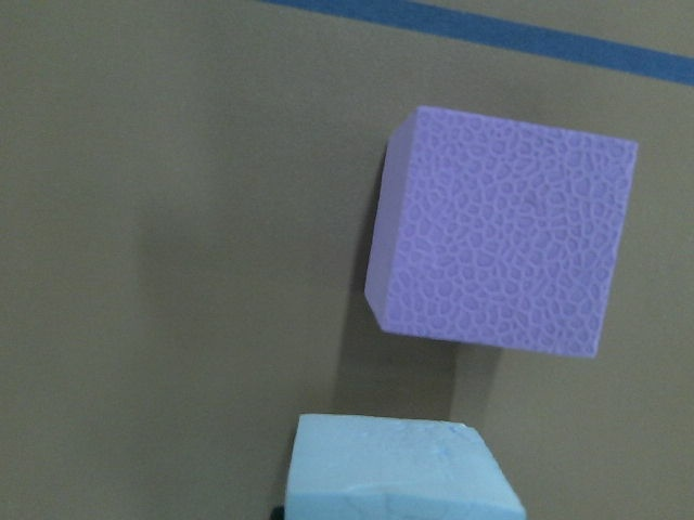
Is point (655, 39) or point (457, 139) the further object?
point (655, 39)

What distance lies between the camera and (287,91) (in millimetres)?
184

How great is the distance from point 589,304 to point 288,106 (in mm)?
121

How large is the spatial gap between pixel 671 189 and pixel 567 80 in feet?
0.198

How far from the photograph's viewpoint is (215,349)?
0.194 metres

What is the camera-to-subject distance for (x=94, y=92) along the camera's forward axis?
180 mm

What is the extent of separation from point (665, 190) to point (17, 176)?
0.246m

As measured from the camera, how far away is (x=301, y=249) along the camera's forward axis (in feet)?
0.627

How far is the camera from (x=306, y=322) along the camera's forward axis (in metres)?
0.195

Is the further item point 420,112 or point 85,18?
point 85,18

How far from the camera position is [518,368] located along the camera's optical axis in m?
0.202

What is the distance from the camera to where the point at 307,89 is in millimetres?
184

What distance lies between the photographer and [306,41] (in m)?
0.182

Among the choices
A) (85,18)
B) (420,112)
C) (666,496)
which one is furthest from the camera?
(666,496)

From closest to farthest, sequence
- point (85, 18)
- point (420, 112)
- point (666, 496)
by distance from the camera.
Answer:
point (420, 112)
point (85, 18)
point (666, 496)

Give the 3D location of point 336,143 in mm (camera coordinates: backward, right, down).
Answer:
(-187, -4, -43)

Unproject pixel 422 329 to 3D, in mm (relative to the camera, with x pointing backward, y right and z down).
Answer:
(-134, 20, 19)

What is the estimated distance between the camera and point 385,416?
0.201 metres

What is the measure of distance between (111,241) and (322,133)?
89mm

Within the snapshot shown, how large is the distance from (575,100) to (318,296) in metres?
0.124

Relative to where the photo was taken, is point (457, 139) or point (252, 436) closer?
point (457, 139)

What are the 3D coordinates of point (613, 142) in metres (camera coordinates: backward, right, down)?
(-0.132, 0.070, -0.031)

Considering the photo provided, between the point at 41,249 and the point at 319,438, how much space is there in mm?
127
